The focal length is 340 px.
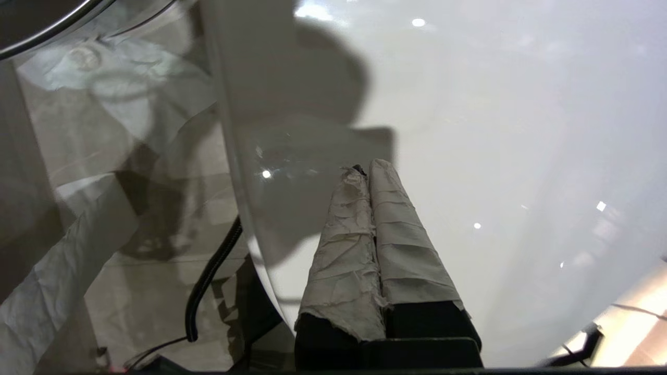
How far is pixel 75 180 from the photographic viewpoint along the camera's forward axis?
59.4cm

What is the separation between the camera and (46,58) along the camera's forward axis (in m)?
0.499

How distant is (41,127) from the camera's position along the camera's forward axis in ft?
1.793

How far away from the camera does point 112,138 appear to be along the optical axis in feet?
1.890

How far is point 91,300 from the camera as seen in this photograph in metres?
0.691

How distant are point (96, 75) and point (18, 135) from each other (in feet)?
0.476

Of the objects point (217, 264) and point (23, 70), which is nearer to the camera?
point (23, 70)

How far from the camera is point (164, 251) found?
26.85 inches

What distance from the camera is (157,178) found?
623 millimetres

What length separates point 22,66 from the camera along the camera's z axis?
0.502m

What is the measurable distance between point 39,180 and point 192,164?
23.7 cm

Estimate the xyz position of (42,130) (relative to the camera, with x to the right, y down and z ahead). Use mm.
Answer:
(-481, -101, 549)

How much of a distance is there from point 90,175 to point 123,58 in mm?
223

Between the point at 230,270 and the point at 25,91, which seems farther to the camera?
the point at 230,270

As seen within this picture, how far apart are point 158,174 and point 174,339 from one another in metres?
0.403

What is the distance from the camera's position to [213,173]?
0.642 m

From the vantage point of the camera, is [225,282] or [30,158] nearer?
[30,158]

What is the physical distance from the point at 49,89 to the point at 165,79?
0.173m

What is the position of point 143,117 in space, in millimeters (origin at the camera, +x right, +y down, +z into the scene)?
(-325, -126, 568)

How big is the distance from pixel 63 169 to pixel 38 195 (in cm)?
5.7

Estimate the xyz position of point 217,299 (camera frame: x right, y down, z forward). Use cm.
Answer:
(-26.3, 24.1, 75.3)
